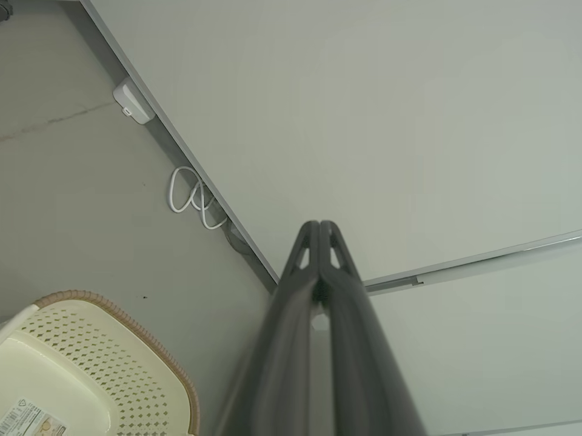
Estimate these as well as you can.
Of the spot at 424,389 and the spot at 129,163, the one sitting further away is the spot at 424,389.
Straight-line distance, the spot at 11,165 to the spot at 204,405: 57 cm.
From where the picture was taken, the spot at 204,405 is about 67 cm away.
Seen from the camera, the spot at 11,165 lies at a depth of 49 cm.
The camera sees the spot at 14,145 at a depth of 50 cm.
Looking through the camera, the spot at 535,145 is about 59 cm away.
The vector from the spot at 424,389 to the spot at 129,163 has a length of 133 cm.
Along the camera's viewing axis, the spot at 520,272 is 77 cm out.
